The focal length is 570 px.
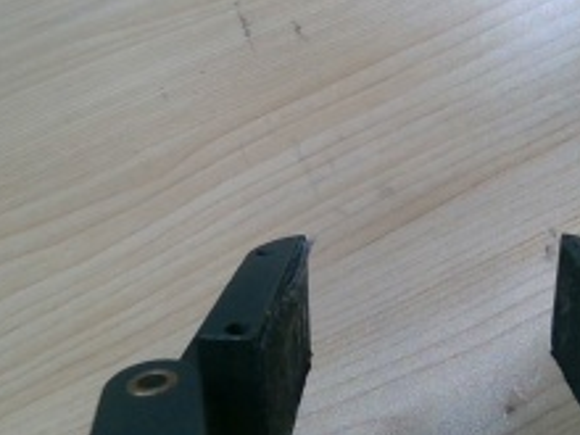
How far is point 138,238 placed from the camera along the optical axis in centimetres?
21.1

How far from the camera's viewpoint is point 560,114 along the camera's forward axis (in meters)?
0.185

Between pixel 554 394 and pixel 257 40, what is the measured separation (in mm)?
190

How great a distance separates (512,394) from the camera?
0.139 meters

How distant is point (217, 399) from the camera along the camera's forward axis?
3.01 inches

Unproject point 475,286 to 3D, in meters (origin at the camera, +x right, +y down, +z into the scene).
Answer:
(0.054, 0.020, 0.159)

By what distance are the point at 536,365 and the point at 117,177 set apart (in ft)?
0.550

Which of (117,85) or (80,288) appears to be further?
(117,85)

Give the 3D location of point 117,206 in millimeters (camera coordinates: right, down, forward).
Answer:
(-63, -3, 224)

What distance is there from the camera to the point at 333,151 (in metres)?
0.207

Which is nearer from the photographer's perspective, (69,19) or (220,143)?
(220,143)

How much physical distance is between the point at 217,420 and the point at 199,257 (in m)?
0.123

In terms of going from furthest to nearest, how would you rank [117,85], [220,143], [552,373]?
1. [117,85]
2. [220,143]
3. [552,373]

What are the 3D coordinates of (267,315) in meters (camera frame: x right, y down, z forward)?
(-0.003, 0.014, 0.080)

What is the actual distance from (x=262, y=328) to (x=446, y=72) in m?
0.165

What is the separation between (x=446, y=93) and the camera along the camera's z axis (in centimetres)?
20.6

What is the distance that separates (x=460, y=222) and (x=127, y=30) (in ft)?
0.646

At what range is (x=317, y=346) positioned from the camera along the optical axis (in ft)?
0.540

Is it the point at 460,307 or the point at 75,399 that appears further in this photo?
the point at 75,399

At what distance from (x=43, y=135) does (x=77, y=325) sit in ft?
0.335

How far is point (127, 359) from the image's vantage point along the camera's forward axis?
18.3 centimetres

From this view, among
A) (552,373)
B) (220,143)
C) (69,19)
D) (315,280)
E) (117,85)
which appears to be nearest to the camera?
(552,373)

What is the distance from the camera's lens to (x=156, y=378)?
74 millimetres
